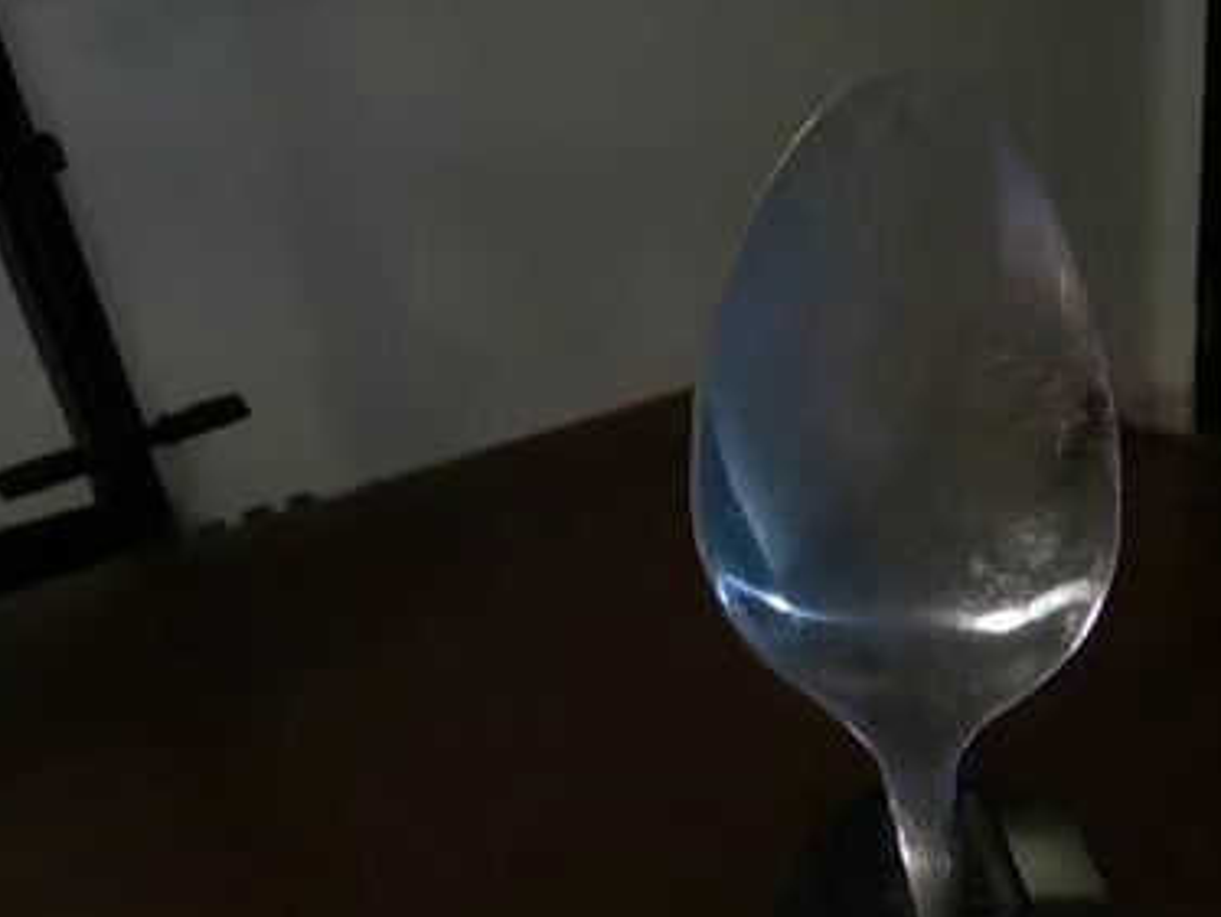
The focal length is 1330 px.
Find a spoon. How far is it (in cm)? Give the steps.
Position in the image: (909, 465)
Opposite edges: (713, 585), (1108, 585)
Size in the image = 1108 - 713 = 395 px
Real size: about 3.6 cm
Depth = focal length * real size / size in the image = 1330 * 3.6 / 395 = 12.1 cm
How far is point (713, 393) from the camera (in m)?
0.125
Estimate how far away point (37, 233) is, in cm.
71.2
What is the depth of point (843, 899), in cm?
9.0
